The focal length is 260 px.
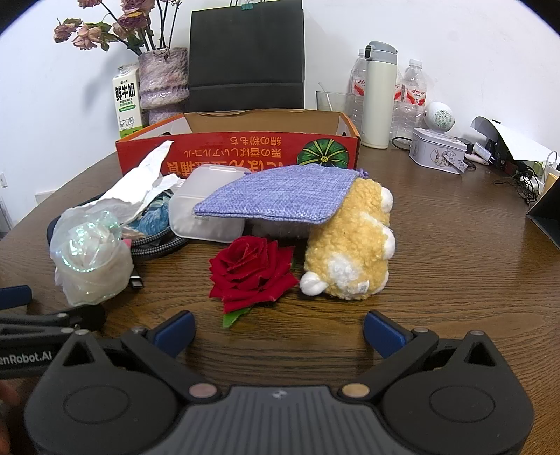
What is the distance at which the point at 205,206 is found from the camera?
167mm

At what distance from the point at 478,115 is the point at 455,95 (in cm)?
9.7

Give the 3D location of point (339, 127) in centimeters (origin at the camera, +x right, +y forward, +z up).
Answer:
(10.5, 42.9, 22.7)

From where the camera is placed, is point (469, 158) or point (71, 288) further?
point (469, 158)

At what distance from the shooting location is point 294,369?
0.132 meters

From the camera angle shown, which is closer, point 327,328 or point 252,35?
point 327,328

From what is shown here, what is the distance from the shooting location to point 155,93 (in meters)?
0.458

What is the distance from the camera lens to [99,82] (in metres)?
0.527

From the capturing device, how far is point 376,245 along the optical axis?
0.146 metres

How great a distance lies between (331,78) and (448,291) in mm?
564

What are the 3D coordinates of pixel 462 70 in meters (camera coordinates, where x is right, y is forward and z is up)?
(0.466, 0.422, 0.468)

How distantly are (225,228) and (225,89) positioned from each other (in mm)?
427

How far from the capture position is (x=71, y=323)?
0.103 m

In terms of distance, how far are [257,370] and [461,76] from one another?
76.5 cm

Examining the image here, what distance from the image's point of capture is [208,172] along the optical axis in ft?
0.763

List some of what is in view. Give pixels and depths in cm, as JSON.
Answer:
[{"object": "yellow plush toy", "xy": [354, 259], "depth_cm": 14.6}]

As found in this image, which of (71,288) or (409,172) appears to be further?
(409,172)

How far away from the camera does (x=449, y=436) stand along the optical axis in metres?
0.034
